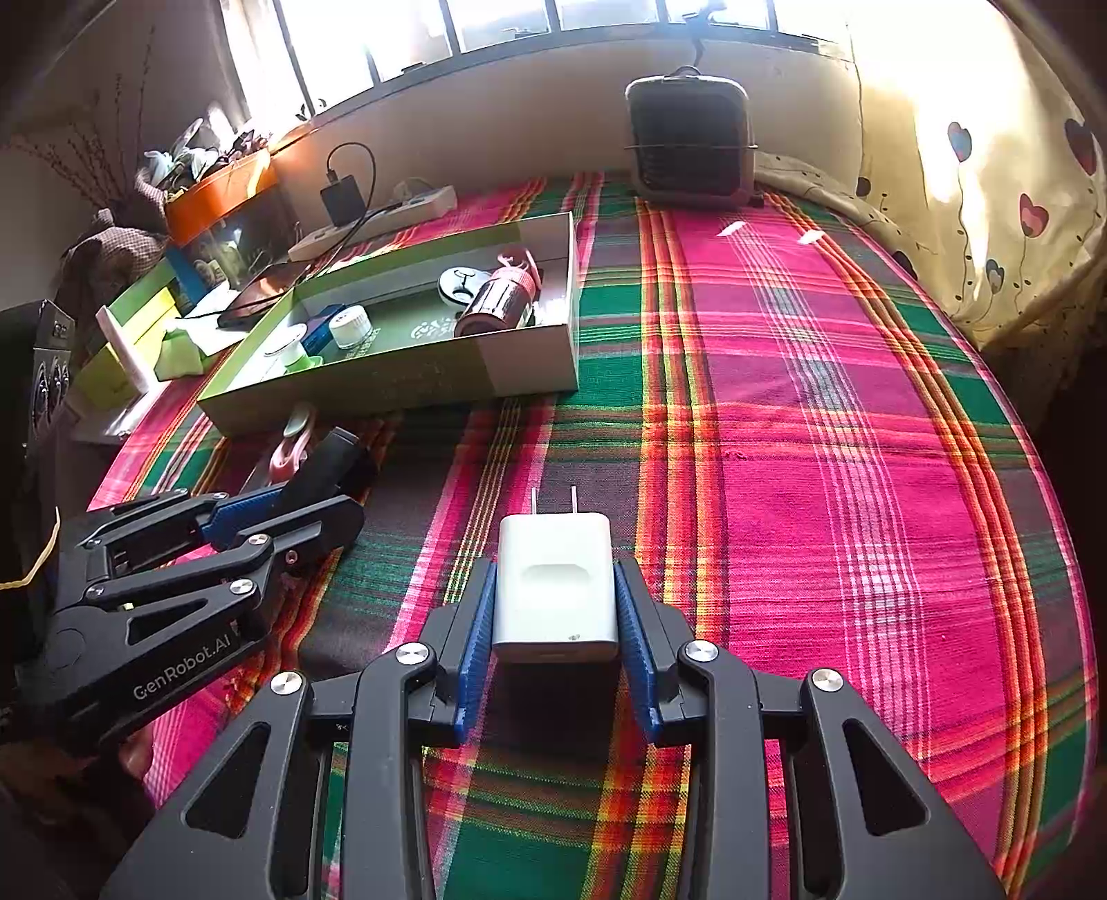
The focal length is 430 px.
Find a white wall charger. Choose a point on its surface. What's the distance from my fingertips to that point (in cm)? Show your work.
Where the fingertips would meet: pixel (553, 581), depth ≈ 12.9 cm
White wall charger: pixel (555, 576), depth ≈ 11.1 cm
Forward = object depth − fingertip depth = 11.1 − 12.9 = -1.8 cm
Right of the fingertips ≈ 0.0 cm
Down from the fingertips ≈ -0.7 cm
Total distance = √(forward² + right² + down²) = √((-1.8)² + 0.0² + (-0.7)²) = 1.9 cm
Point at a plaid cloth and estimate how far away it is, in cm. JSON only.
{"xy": [813, 470], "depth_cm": 13.8}
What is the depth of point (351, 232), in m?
0.46
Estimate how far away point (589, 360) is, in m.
0.20
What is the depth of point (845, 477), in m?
0.13
